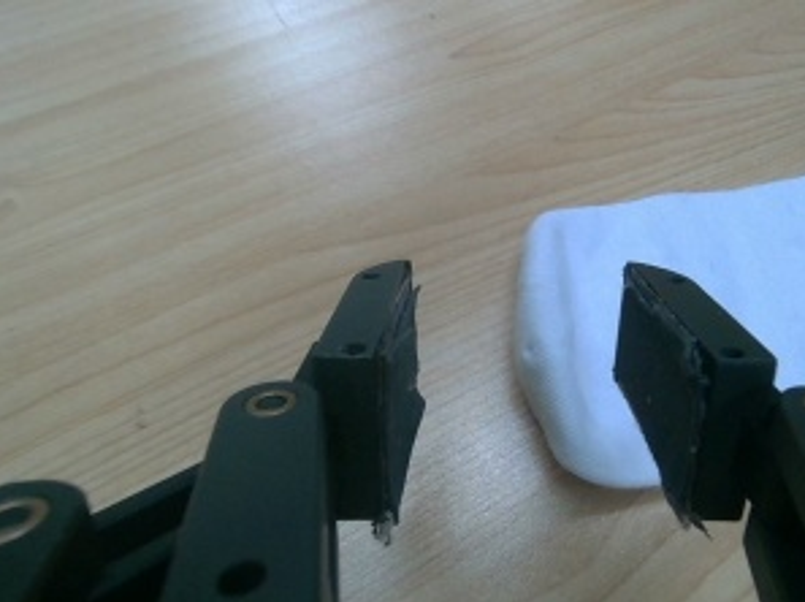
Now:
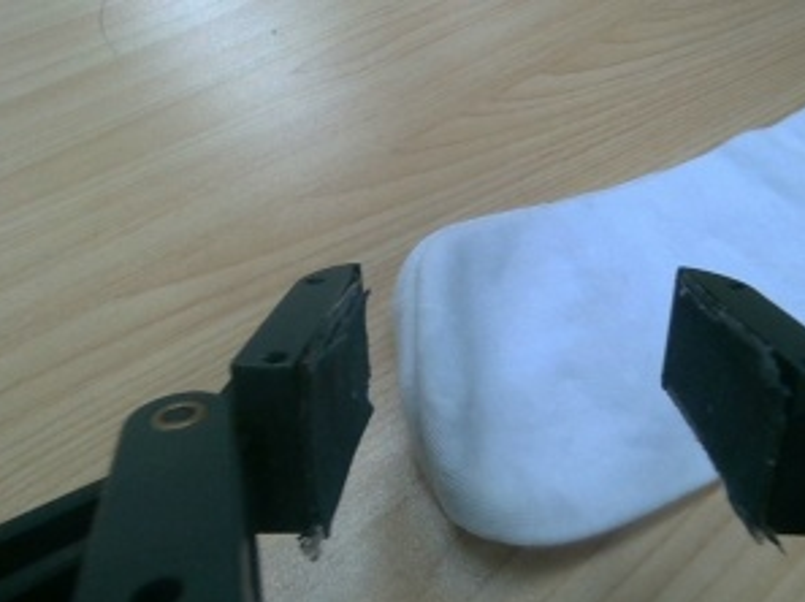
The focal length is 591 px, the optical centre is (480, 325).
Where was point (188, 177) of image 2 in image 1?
[361, 146]
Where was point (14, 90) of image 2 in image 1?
[196, 52]
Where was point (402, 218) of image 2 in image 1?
[565, 202]
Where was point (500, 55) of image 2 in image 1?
[651, 56]
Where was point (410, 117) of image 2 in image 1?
[568, 108]
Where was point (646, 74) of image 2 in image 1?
[793, 85]
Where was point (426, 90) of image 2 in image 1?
[582, 83]
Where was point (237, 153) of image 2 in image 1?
[406, 127]
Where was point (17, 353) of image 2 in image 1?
[214, 294]
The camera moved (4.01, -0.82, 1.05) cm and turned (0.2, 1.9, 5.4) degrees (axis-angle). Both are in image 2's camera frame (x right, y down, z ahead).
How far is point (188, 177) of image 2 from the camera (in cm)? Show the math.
In image 1: (361, 146)
Lens distortion: small
With the camera's turn undone = (361, 146) rotated by (-0.2, -1.9, -5.4) degrees = (324, 160)
Parallax in x = 324 - 188 = 136 px
Pixels from centre = 324 - 480 = -156 px
Depth = (focal length · move right - pixels from centre · move ahead) / parallax = (591 · 4.01 - (-156) · 1.05) / 136 = (2369.91 - (-163.8)) / 136 = 2533.71 / 136 = 18.6 cm
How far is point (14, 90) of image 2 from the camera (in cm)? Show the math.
In image 1: (196, 52)
Lens distortion: small
With the camera's turn undone = (196, 52) rotated by (-0.2, -1.9, -5.4) degrees = (147, 79)
Parallax in x = 147 - 14 = 133 px
Pixels from centre = 147 - 480 = -333 px
Depth = (focal length · move right - pixels from centre · move ahead) / parallax = (591 · 4.01 - (-333) · 1.05) / 133 = (2369.91 - (-349.65)) / 133 = 2719.56 / 133 = 20.4 cm
